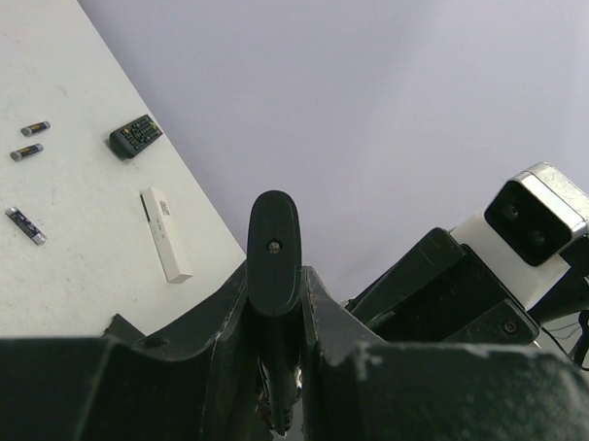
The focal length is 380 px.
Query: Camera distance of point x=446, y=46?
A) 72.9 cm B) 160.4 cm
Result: A
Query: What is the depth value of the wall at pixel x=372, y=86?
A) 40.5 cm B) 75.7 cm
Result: B
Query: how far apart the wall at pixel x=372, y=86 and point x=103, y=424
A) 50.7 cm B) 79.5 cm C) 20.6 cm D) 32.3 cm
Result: B
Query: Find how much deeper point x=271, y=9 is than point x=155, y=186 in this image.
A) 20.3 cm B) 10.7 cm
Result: B
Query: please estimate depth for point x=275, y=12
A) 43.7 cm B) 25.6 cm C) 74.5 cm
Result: C
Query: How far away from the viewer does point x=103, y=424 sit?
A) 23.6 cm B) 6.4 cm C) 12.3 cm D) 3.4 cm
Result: D
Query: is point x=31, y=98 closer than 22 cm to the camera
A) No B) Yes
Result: A
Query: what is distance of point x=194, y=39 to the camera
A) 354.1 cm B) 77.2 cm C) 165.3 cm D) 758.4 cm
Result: B
